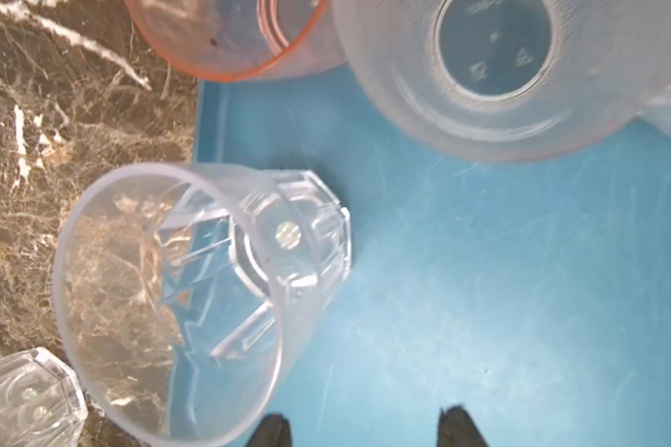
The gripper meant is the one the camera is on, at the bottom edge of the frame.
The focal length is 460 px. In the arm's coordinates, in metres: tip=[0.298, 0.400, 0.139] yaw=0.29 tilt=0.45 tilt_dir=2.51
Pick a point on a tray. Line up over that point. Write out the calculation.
Tray: at (611, 296)
Where the gripper would land: (433, 264)
Gap right in the image: about 0.075 m
Gap up in the image: about -0.008 m
Image right, in the arm's axes = (cos(yaw), sin(yaw)) = (cos(0.29), sin(0.29)) = (0.958, 0.286)
Image up, in the arm's axes = (-sin(yaw), cos(yaw)) = (-0.286, 0.958)
Move = gap right * image right + gap up * image up = 0.075 * (0.958, 0.286) + (-0.008) * (-0.286, 0.958) = (0.074, 0.014) m
Goal = tip + move = (0.298, 0.400) + (0.074, 0.014) = (0.372, 0.414) m
Distance to move = sqrt(0.074^2 + 0.014^2) = 0.075 m
Lined up before moving (within 0.02 m)? 0.075 >= 0.02, so no
